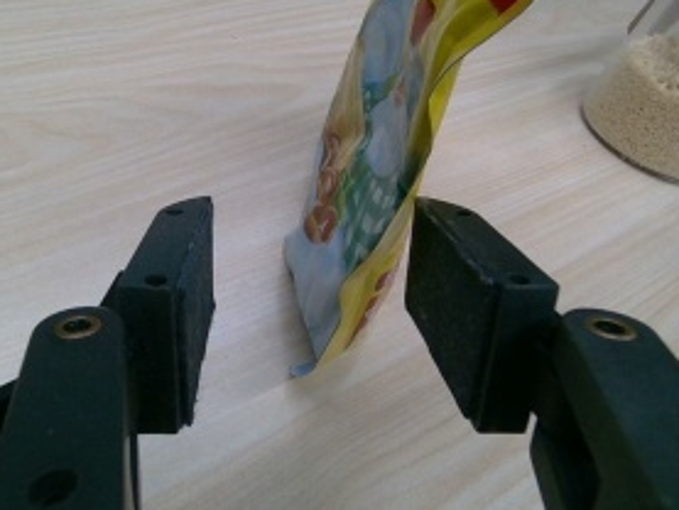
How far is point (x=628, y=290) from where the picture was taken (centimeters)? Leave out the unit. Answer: 22.6
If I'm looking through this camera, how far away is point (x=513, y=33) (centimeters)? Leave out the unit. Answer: 35.1
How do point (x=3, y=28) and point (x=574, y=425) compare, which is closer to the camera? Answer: point (x=574, y=425)
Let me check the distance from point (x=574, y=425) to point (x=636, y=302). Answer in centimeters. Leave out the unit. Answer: 17.0
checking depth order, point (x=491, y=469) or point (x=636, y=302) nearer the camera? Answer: point (x=491, y=469)
